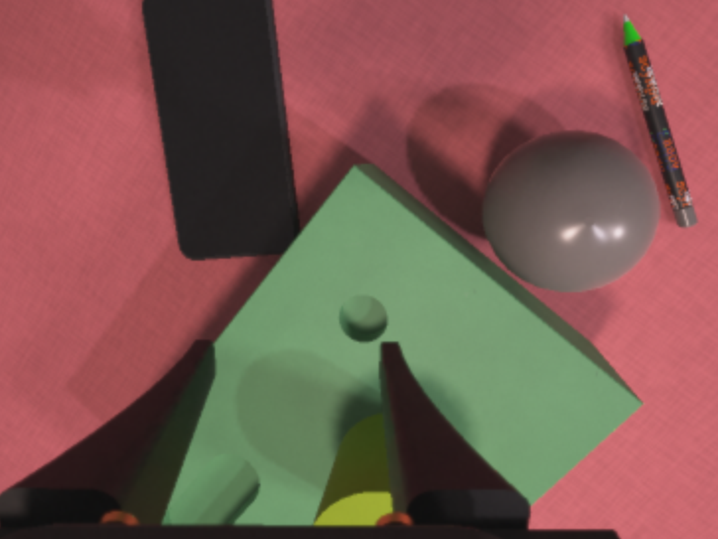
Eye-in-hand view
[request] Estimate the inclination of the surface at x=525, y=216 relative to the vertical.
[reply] 52 deg
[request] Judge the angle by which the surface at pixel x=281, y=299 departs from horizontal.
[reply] 0 deg
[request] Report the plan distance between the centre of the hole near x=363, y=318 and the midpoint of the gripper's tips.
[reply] 0.017 m
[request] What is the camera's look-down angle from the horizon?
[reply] 75 deg
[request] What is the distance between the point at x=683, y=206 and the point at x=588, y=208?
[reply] 0.081 m
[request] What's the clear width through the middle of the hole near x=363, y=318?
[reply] 0.020 m
